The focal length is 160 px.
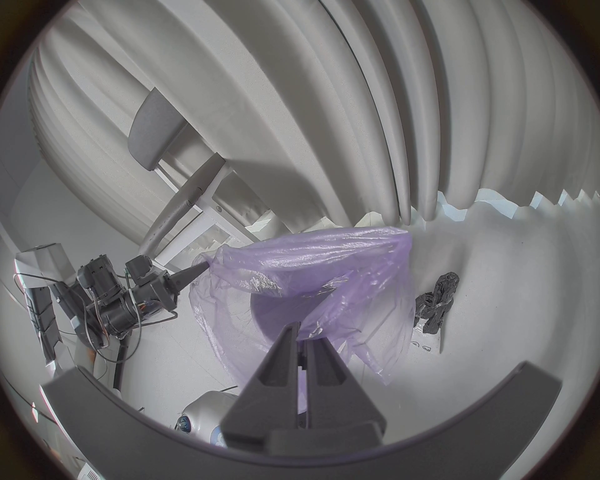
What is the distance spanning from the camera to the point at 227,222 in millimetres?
354

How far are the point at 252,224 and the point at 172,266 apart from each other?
1.630 ft

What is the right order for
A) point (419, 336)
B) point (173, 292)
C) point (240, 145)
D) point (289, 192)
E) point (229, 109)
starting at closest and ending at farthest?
point (173, 292) → point (419, 336) → point (229, 109) → point (240, 145) → point (289, 192)

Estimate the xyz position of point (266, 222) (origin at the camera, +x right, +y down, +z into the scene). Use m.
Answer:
(-0.187, -0.111, 0.908)

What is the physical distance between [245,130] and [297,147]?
6.07 inches

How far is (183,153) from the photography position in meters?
0.545

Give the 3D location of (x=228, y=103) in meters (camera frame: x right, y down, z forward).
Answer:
(-0.179, -0.348, 0.309)

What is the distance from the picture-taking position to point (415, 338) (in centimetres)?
28.0

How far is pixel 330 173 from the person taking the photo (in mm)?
394

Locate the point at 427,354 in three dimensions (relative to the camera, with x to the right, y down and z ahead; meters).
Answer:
(0.306, 0.268, 0.271)

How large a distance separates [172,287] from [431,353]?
0.552 metres

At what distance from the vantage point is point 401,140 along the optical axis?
0.254 metres

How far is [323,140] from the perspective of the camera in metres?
0.340

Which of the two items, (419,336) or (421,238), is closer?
(419,336)

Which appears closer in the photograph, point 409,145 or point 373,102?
point 373,102

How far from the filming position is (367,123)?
253 millimetres

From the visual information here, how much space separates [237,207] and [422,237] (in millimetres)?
816

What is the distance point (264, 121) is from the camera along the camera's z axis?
1.208 feet

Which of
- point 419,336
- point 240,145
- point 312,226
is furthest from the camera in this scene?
point 312,226

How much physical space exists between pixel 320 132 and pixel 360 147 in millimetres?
97

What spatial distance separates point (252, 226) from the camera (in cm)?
89.9

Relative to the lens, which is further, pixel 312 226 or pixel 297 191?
pixel 312 226

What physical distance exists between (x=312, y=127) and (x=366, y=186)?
0.778 ft
